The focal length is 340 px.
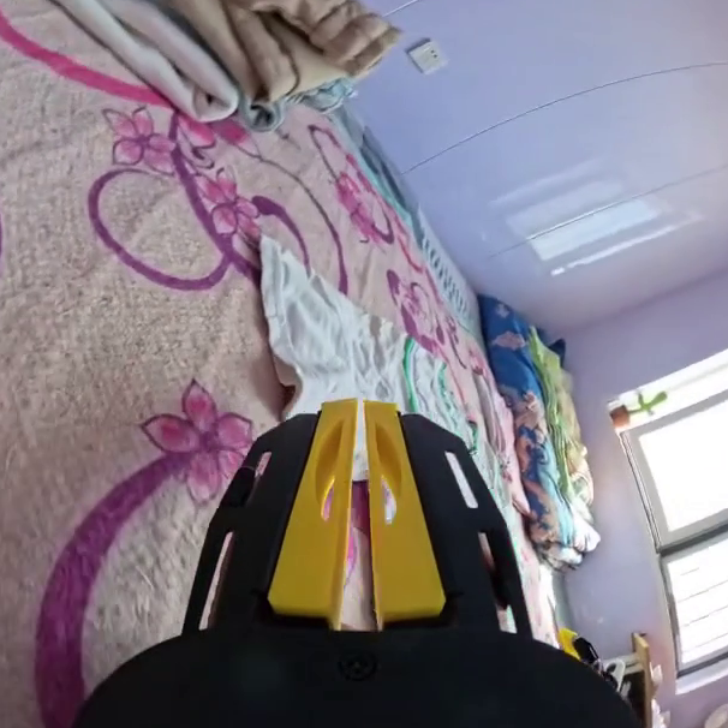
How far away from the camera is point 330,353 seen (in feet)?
1.183

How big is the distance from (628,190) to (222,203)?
7.627ft

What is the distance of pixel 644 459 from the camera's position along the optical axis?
5.564 ft

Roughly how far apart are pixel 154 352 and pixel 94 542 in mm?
111

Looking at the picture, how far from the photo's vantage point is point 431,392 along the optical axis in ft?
2.012

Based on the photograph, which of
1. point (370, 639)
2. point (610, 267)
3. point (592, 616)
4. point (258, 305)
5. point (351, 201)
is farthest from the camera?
point (610, 267)

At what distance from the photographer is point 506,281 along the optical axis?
2109 mm

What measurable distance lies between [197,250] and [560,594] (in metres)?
2.086

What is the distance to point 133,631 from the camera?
96 mm

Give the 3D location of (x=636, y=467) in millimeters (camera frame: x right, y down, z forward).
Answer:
(1780, 624, 1704)

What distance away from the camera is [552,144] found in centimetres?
143.8

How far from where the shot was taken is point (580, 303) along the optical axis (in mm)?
2205

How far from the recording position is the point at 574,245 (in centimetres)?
187.3

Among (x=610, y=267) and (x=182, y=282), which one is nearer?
(x=182, y=282)

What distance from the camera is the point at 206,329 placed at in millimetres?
223

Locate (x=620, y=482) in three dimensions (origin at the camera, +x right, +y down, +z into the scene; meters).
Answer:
(1.581, 0.680, 1.630)

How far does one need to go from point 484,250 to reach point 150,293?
2071 millimetres

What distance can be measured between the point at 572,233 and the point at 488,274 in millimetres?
614

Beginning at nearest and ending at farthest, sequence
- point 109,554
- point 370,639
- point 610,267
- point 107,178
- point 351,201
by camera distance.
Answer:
point 370,639 < point 109,554 < point 107,178 < point 351,201 < point 610,267

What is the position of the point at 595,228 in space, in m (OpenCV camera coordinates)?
(1.443, -0.892, 1.768)

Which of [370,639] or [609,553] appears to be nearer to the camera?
[370,639]

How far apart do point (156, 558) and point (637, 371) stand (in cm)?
273.3

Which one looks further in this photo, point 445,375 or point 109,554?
point 445,375
